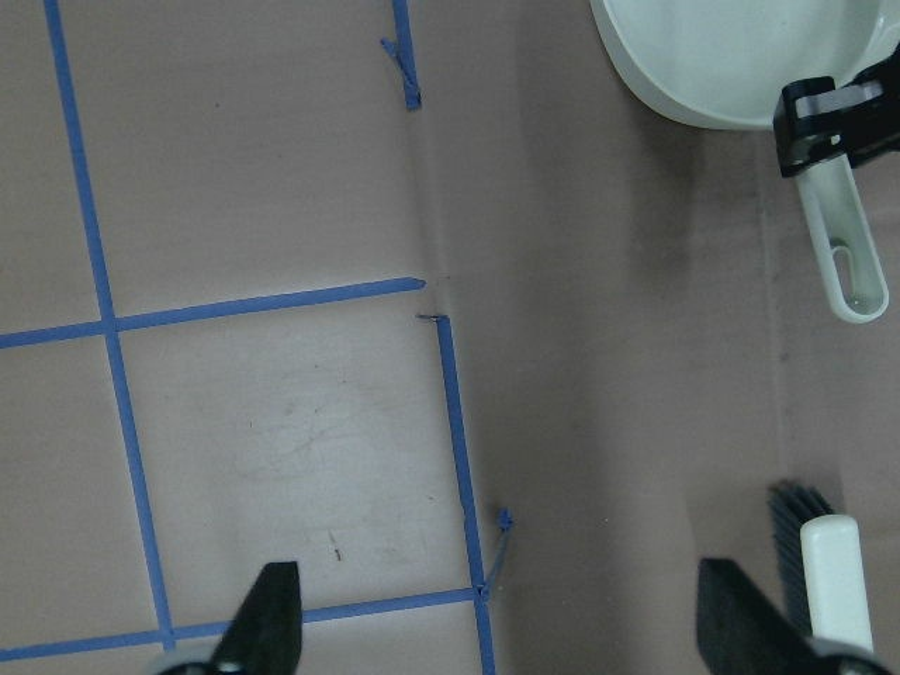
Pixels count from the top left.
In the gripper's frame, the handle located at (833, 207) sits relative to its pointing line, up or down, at 11.1 centimetres up.
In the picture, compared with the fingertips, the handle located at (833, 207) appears higher.
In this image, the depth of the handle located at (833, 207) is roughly 39.6 centimetres.
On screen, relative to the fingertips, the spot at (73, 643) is lower.
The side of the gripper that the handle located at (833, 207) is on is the right.
